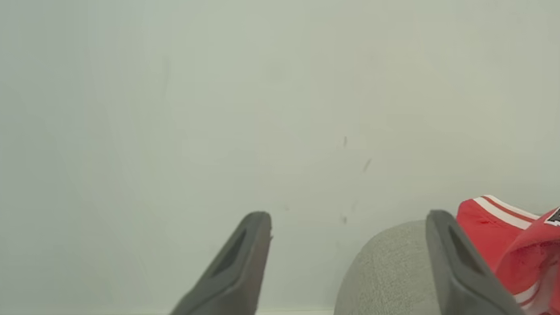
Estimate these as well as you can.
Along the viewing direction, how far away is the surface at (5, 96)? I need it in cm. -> 58.1
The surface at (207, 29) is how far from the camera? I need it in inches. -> 20.6
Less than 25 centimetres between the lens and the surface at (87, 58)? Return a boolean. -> false
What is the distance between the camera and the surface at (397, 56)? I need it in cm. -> 50.3
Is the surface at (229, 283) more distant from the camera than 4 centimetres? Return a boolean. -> true
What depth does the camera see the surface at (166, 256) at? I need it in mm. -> 637
